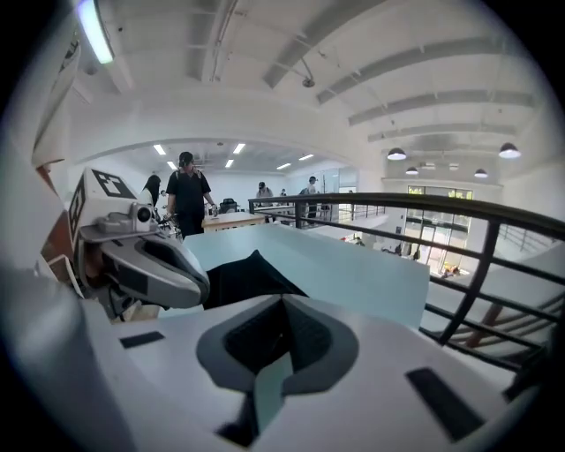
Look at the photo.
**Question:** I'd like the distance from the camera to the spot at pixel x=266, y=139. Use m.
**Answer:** 2.607m.

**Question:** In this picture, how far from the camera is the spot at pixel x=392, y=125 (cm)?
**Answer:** 318.0cm.

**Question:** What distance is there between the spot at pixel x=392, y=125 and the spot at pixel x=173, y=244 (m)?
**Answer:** 6.127m.

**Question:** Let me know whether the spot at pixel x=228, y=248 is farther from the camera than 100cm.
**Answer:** No.

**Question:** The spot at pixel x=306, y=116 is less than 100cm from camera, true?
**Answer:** No.

